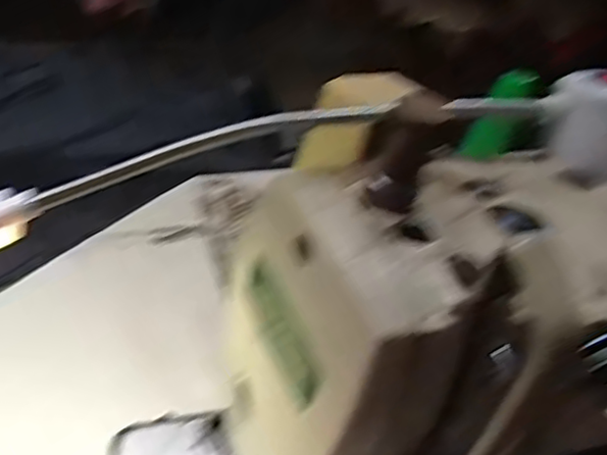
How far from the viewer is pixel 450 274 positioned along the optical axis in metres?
0.20

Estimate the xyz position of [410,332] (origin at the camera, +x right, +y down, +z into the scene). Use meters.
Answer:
(0.026, 0.028, 0.187)

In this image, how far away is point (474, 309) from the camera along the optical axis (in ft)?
0.63

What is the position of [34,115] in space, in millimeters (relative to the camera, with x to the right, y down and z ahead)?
(-342, -143, 792)

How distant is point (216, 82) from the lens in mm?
1790

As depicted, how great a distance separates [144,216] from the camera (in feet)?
1.78

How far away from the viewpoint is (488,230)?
0.702 feet

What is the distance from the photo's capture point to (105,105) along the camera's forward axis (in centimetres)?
81.8

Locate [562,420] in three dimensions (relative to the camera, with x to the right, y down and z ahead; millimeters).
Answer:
(75, 60, 225)

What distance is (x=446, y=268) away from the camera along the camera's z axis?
0.20m

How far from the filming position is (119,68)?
81.9cm

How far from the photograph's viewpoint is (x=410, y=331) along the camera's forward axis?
187mm
